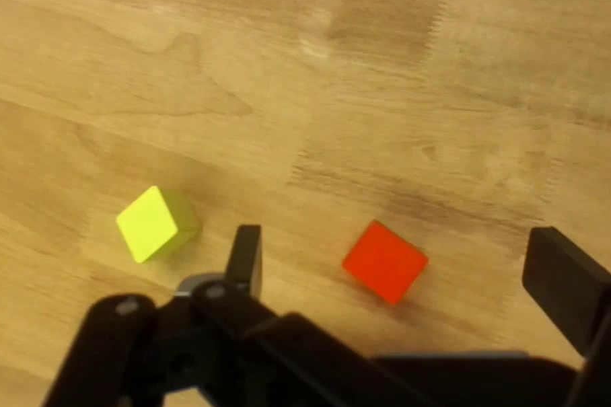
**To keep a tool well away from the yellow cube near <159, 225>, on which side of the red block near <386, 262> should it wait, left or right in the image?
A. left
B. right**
B

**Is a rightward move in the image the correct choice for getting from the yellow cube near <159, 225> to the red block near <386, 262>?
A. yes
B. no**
A

